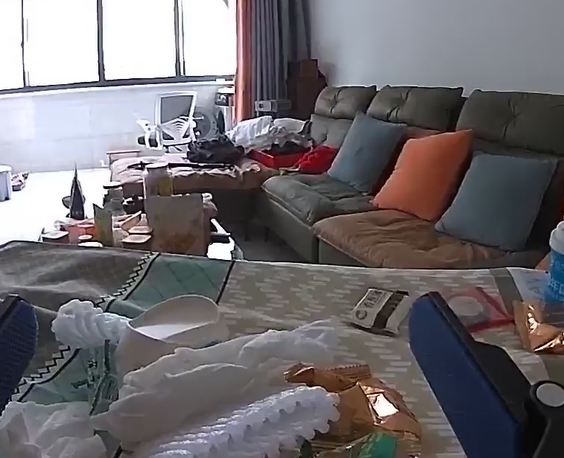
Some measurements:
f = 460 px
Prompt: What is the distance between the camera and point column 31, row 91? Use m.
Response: Its depth is about 3.994 metres.

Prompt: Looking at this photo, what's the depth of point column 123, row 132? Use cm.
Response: About 437.8 centimetres from the camera.

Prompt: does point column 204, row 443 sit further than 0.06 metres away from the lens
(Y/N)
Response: Y

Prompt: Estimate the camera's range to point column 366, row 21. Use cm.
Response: 276.9 centimetres.

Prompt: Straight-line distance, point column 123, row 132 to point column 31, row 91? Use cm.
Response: Just about 107.4 centimetres.

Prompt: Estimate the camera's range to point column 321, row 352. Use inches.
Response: 7.0 inches.

